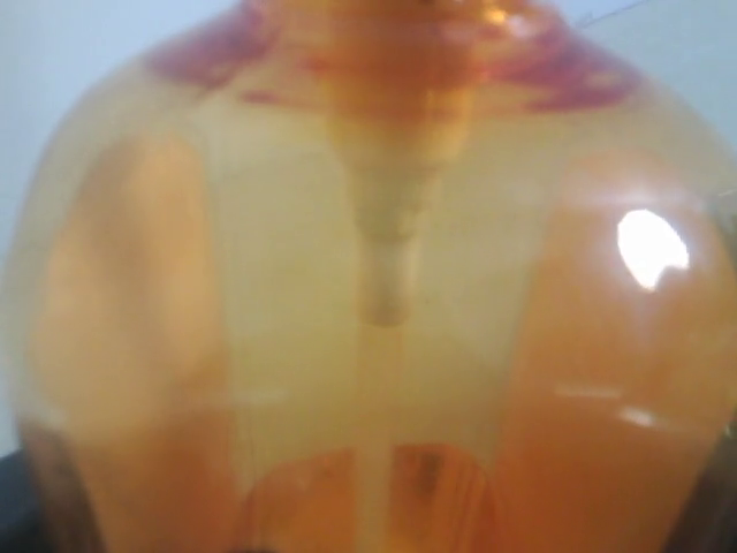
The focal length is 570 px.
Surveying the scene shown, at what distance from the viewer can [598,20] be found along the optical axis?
49.3cm

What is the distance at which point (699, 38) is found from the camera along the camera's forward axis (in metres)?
0.467

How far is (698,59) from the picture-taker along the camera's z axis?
1.485 ft

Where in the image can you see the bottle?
(380, 289)
